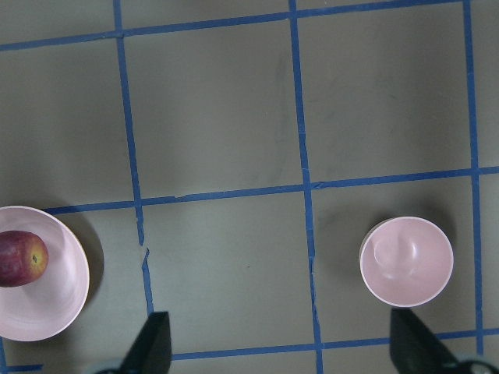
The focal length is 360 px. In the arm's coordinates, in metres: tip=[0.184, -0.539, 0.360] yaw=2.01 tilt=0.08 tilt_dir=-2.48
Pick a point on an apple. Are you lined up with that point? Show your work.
Apple: at (23, 251)
Where the gripper would land: (266, 222)
Offset right in the picture ~ -0.311 m
Offset up in the picture ~ -0.025 m
Picture right, in the arm's axes = (cos(yaw), sin(yaw)) = (cos(2.01), sin(2.01)) = (-0.425, 0.905)
Picture up, in the arm's axes = (-sin(yaw), cos(yaw)) = (-0.905, -0.425)
Move = offset right * picture right + offset up * picture up = -0.311 * (-0.425, 0.905) + (-0.025) * (-0.905, -0.425) = (0.155, -0.271) m
Goal = tip + move = (0.184, -0.539) + (0.155, -0.271) = (0.339, -0.810) m
Distance to move = sqrt(0.155**2 + (-0.271)**2) = 0.312 m
Lined up (within 0.02 m)? 0.312 >= 0.02, so no
